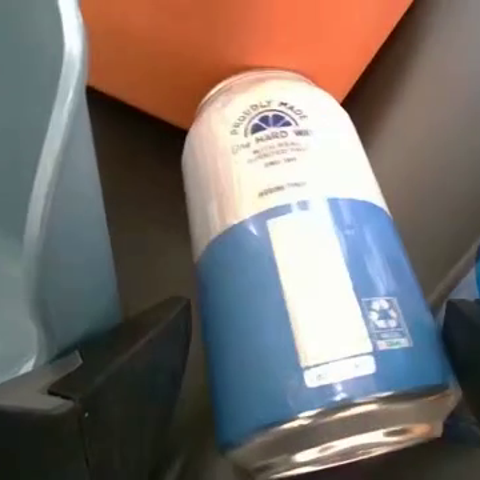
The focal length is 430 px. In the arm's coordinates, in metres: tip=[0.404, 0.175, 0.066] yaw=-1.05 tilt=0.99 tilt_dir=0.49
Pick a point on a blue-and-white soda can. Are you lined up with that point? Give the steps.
Blue-and-white soda can: pixel (334, 394)
Spot straight below the gripper: (320, 319)
Offset right in the picture ~ 0.001 m
Offset up in the picture ~ -0.021 m
Picture right, in the arm's axes = (cos(yaw), sin(yaw)) = (cos(-1.05), sin(-1.05)) = (0.498, -0.867)
Picture up, in the arm's axes = (-sin(yaw), cos(yaw)) = (0.867, 0.498)
Move = offset right * picture right + offset up * picture up = 0.001 * (0.498, -0.867) + (-0.021) * (0.867, 0.498) = (-0.018, -0.011) m
New position = tip + move = (0.404, 0.175) + (-0.018, -0.011) = (0.386, 0.164) m
Length of the move = sqrt((-0.018)**2 + (-0.011)**2) = 0.021 m
Lined up (within 0.02 m)? 0.021 >= 0.02, so no
